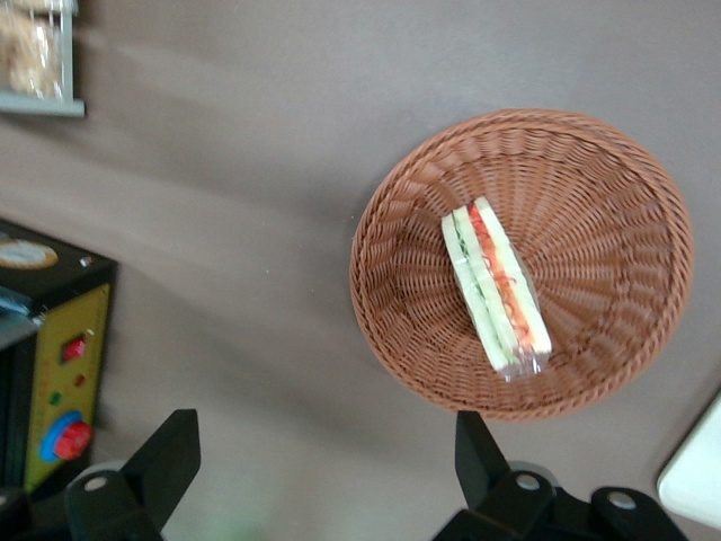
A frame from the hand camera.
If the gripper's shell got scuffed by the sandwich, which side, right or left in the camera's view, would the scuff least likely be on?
left
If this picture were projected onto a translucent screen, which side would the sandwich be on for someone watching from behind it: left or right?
left
